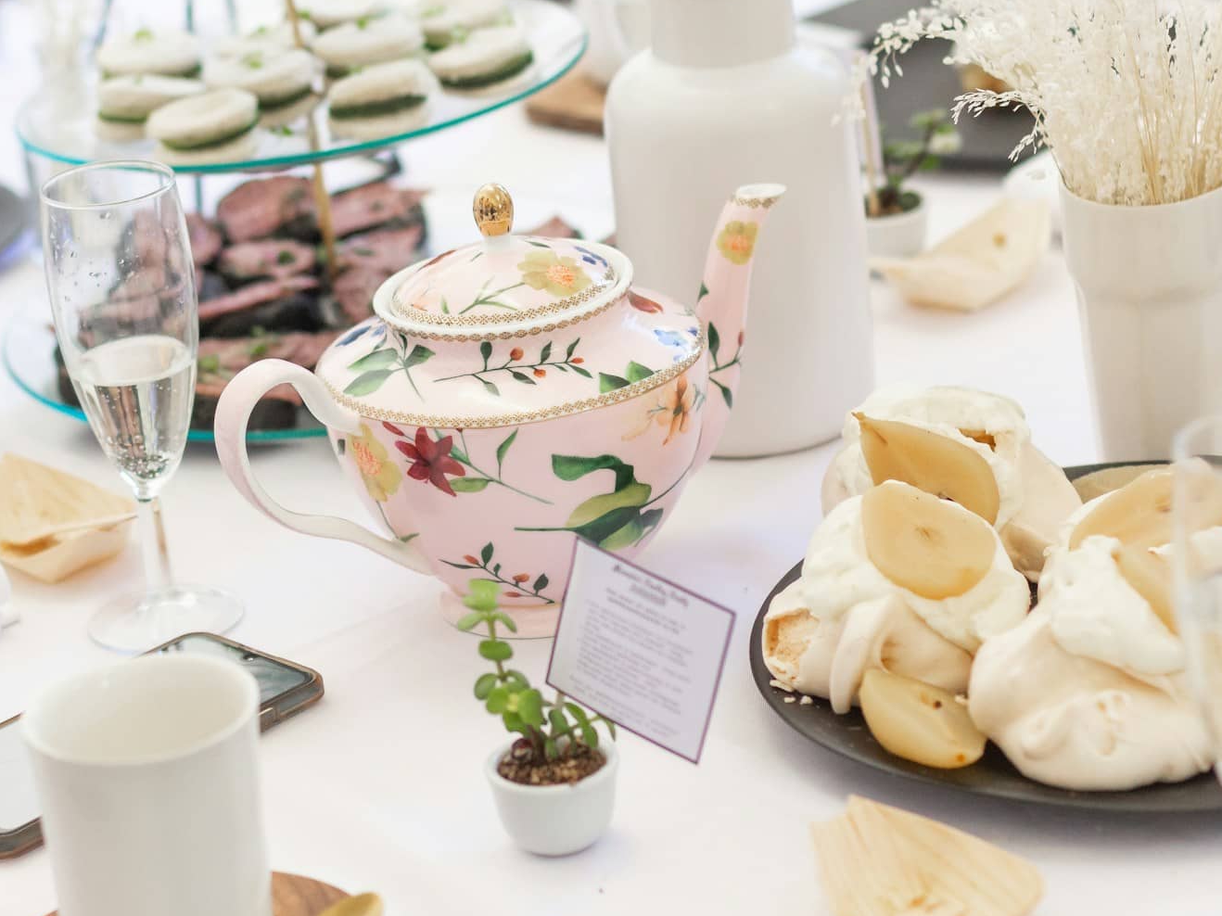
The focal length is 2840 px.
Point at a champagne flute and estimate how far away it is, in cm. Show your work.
Position in the image: (132, 364)
Edges: (108, 161), (168, 638)
Size in the image = sqrt((168 - 108)^2 + (638 - 161)^2) = 481 px
Real size ≈ 19.1 cm
Depth = focal length * real size / size in the image = 2840 * 19.1 / 481 = 112.8 cm
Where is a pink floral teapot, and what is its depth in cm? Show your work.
Position in the image: (520, 400)
Edges: (248, 496), (744, 314)
Size in the image = sqrt((744 - 248)^2 + (496 - 314)^2) = 528 px
Real size ≈ 20.4 cm
Depth = focal length * real size / size in the image = 2840 * 20.4 / 528 = 109.7 cm
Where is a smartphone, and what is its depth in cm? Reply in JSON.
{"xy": [0, 766], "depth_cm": 106.0}
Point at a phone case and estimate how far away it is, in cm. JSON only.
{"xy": [32, 832], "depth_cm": 102.1}
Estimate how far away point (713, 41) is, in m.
1.212
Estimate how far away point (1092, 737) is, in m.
0.943
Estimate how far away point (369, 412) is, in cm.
108.9
